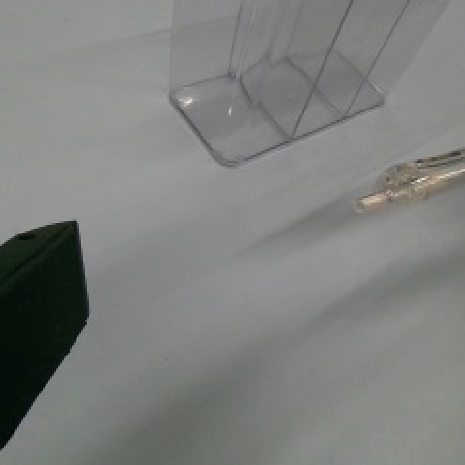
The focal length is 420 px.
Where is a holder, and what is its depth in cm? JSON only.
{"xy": [287, 80], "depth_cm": 18.1}
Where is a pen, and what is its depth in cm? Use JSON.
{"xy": [434, 175], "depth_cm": 15.0}
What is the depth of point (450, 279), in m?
0.204
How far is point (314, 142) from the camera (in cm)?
23.2
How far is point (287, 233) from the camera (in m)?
0.196
